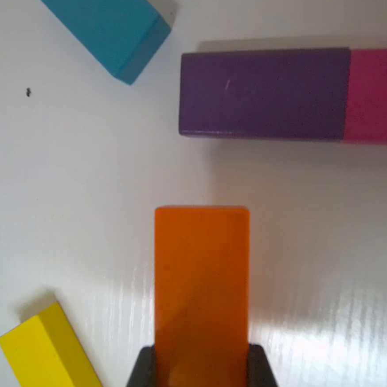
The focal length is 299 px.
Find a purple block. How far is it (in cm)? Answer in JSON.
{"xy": [263, 94], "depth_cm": 10.9}
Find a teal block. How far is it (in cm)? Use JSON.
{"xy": [98, 6], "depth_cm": 12.4}
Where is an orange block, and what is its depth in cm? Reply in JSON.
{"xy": [202, 278], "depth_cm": 8.4}
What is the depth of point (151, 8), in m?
0.119
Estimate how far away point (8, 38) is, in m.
0.148
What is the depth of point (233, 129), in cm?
11.2
